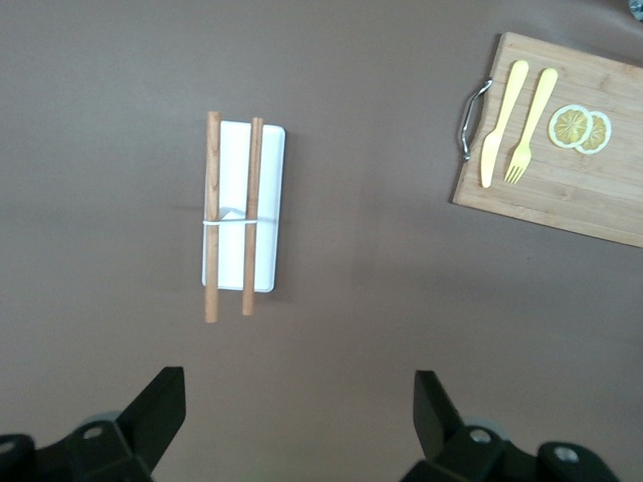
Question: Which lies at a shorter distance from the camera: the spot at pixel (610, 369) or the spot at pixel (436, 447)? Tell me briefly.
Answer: I'd say the spot at pixel (436, 447).

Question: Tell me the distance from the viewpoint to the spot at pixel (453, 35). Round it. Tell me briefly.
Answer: It's 53 centimeters away.

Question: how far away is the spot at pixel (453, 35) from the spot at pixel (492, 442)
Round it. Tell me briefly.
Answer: They're about 57 centimeters apart.

